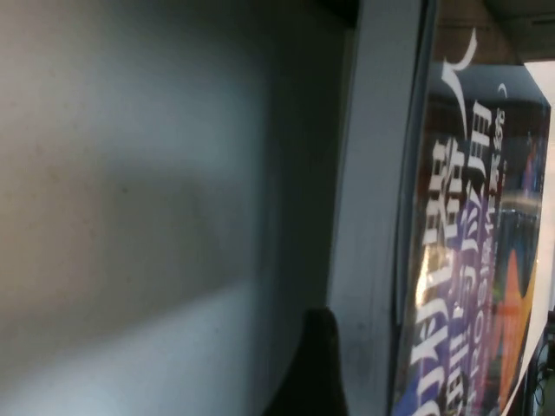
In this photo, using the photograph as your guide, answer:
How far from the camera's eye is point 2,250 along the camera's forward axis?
0.090 meters

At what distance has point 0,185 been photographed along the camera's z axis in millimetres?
89

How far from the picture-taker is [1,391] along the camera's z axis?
91mm

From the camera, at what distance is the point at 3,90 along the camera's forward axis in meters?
0.089

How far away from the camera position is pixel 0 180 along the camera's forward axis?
8.9 cm
